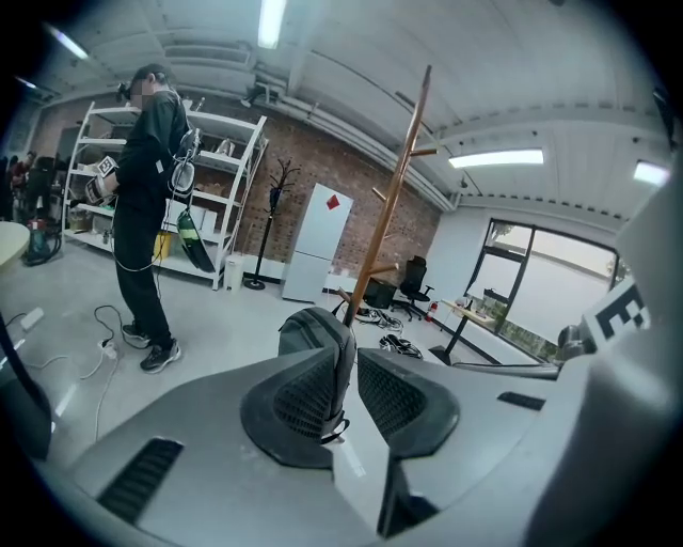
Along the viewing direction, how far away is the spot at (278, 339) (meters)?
around 1.246 meters
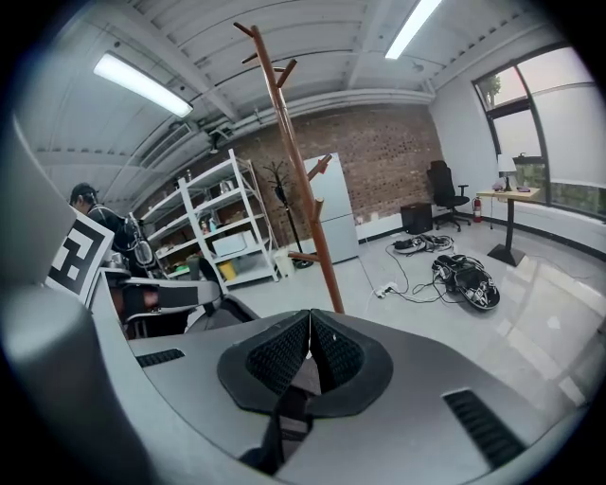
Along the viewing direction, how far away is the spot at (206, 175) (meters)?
around 1.597 meters
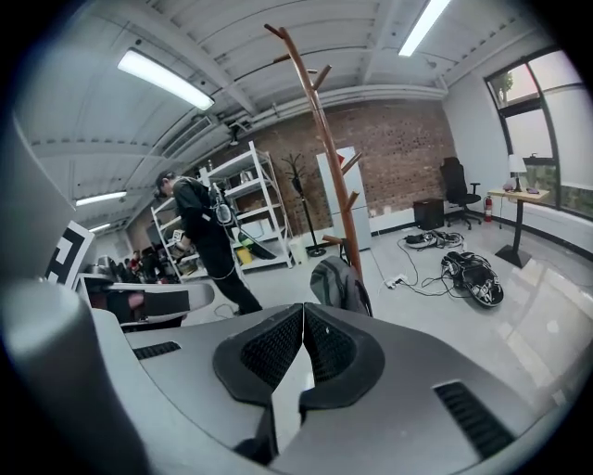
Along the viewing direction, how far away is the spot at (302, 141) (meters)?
around 2.104 meters
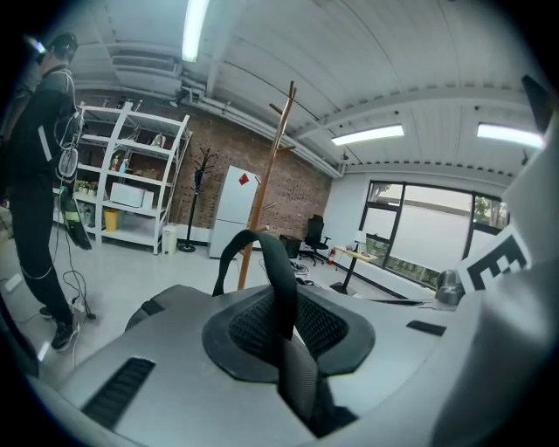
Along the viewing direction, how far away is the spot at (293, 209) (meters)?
around 3.237 meters
